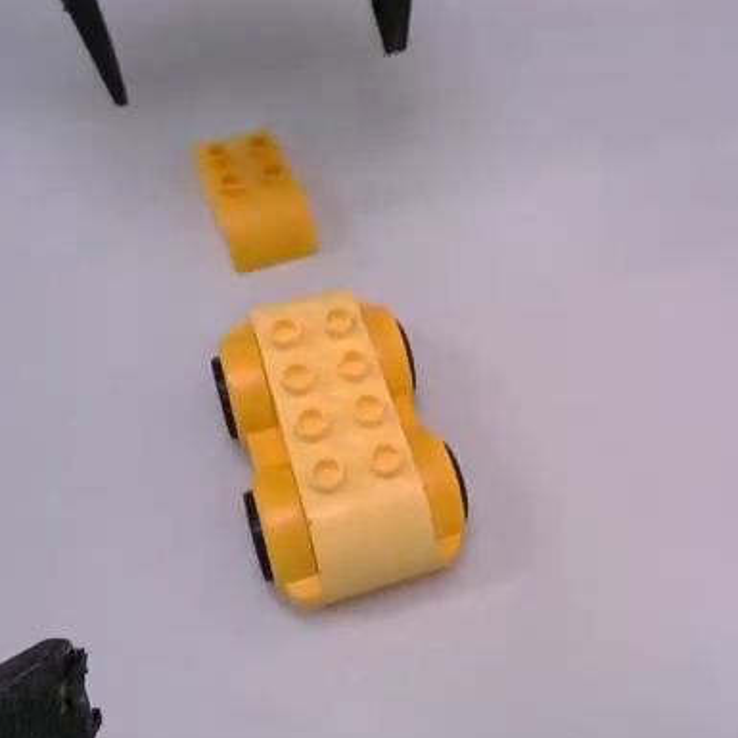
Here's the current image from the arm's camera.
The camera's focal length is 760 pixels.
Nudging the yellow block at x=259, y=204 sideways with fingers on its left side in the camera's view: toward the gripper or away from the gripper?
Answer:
toward the gripper
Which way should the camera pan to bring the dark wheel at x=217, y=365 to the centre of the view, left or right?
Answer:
left
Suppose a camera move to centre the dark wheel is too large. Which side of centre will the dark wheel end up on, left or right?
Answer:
right
